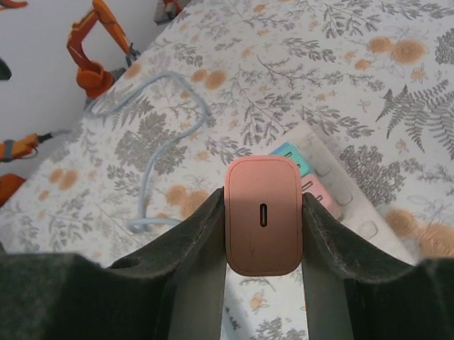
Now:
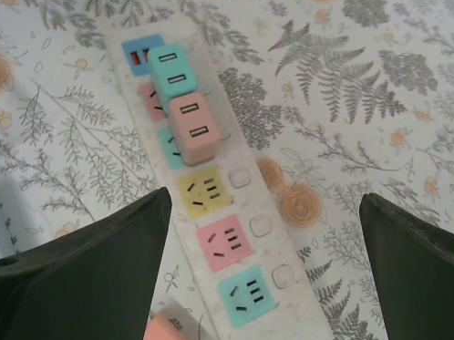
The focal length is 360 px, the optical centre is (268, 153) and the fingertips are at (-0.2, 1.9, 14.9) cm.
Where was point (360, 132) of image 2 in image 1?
out of view
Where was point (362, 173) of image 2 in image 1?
out of view
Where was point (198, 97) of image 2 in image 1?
[311, 176]
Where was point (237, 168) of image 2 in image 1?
[363, 223]
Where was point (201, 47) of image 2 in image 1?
[317, 140]
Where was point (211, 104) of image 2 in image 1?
[332, 179]
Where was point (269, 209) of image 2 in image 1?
[399, 251]
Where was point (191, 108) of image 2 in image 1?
[308, 185]
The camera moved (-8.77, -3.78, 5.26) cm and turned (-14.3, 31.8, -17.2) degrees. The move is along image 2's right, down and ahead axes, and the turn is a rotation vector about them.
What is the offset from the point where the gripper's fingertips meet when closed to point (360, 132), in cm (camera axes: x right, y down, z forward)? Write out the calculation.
Match in image 1: out of view, so can't triangulate
Estimated depth ≈ 36.2 cm
Right of the camera = (x - centre x) × depth / focal length = (360 - 268) × 36.2 / 360 = 9.3 cm
Down from the camera = (y - centre y) × depth / focal length = (132 - 153) × 36.2 / 360 = -2.1 cm
Offset = (right, down, depth) - fingertips = (9.3, -2.1, 36.2) - (-0.2, 1.9, 14.9) = (9.5, -4.0, 21.3) cm
Between the fingers? no
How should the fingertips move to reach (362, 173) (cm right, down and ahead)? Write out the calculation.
Match in image 1: out of view, so can't triangulate
Estimated depth ≈ 34.9 cm
Right of the camera = (x - centre x) × depth / focal length = (362 - 268) × 34.9 / 360 = 9.1 cm
Down from the camera = (y - centre y) × depth / focal length = (173 - 153) × 34.9 / 360 = 1.9 cm
Offset = (right, down, depth) - fingertips = (9.1, 1.9, 34.9) - (-0.2, 1.9, 14.9) = (9.3, 0.0, 20.0) cm
Between the fingers? no
